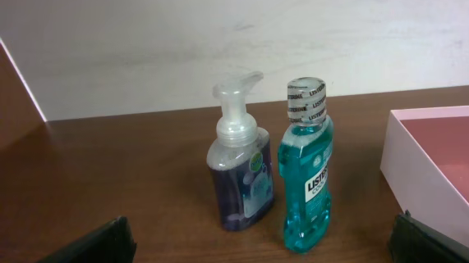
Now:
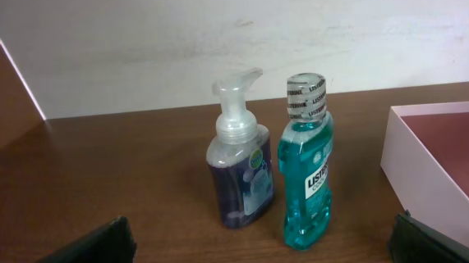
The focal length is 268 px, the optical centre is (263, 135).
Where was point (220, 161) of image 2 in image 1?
[220, 164]
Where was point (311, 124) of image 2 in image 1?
[311, 128]
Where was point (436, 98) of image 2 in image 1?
[436, 102]
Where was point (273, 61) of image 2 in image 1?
[273, 64]
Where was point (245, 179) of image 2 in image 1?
[245, 182]
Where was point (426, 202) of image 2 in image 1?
[425, 206]
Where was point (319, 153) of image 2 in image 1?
[319, 157]
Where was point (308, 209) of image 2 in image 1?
[308, 212]
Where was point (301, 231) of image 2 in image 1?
[301, 234]
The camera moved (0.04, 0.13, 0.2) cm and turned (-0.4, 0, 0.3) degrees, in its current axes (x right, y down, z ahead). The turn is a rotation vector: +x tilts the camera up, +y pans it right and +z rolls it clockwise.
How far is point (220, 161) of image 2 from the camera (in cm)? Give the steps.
Match in image 1: (220, 164)
Lens distortion: small
Without the rotation = (220, 164) rotated by (0.4, 0, -0.3) degrees = (220, 162)
Shift in y = 162 - 161 = 1 px, too small to triangulate
Depth ≈ 25.8 cm
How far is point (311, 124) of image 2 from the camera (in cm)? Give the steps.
Match in image 1: (311, 128)
Lens distortion: small
Without the rotation = (311, 128) rotated by (0.4, 0, -0.3) degrees = (311, 126)
Shift in y = 126 - 124 = 2 px, too small to triangulate
Depth ≈ 21.7 cm
